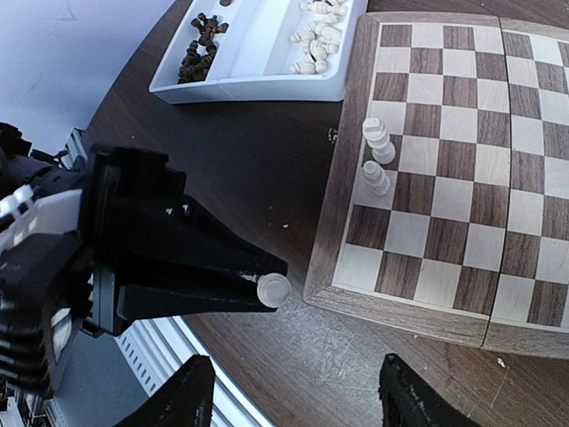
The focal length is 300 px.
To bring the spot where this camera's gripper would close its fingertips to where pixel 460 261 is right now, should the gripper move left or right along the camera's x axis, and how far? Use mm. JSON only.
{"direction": "right", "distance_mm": 118}

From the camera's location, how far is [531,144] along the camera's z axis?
17.4 centimetres

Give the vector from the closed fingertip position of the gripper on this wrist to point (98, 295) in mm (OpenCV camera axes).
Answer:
(-92, -14, 28)

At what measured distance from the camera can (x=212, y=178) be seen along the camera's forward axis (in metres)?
0.328

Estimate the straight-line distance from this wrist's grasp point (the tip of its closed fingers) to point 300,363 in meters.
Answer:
0.172

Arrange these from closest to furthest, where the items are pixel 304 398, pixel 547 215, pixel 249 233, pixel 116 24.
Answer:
pixel 547 215, pixel 304 398, pixel 249 233, pixel 116 24

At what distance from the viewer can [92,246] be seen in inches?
4.67

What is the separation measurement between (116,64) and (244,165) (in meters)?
0.464

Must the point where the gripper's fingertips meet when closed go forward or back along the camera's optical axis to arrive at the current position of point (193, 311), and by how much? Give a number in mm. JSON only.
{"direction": "forward", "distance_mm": 40}

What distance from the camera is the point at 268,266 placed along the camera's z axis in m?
0.140

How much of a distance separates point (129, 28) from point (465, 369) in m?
0.748

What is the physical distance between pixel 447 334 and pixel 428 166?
0.123 meters

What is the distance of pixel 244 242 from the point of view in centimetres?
15.9

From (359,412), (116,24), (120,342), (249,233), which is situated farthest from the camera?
(116,24)

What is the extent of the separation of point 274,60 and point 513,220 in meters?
0.271

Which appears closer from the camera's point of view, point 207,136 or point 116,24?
point 207,136

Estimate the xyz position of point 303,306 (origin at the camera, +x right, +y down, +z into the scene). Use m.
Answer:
(0.013, 0.083, 0.255)

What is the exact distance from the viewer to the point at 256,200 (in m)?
0.297

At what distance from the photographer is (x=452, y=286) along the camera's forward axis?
0.604 feet

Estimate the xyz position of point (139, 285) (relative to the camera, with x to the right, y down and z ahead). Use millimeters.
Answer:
(-68, 34, 123)

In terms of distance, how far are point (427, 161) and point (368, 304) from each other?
115 mm

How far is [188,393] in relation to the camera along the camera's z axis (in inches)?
2.83

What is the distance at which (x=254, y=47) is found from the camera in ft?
1.124

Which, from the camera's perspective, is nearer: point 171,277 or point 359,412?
point 171,277

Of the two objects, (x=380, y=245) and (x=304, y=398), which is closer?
(x=380, y=245)

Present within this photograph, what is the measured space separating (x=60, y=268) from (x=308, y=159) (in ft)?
0.772

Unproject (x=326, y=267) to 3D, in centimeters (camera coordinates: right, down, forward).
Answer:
(2.9, 4.3, 22.8)
